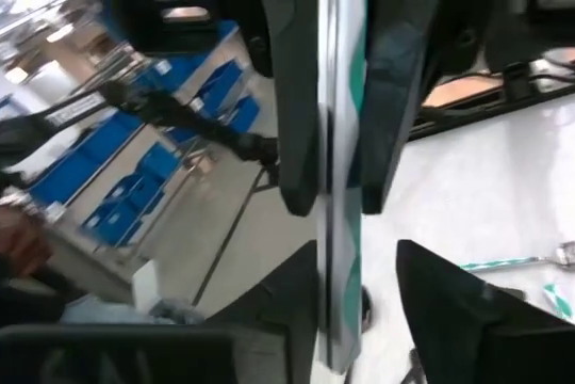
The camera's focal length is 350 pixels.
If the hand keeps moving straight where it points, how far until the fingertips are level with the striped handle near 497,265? around 12.1 in
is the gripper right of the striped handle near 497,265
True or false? false
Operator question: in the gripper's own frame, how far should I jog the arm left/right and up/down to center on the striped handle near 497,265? 8.8 in to the right, 7.8 in down
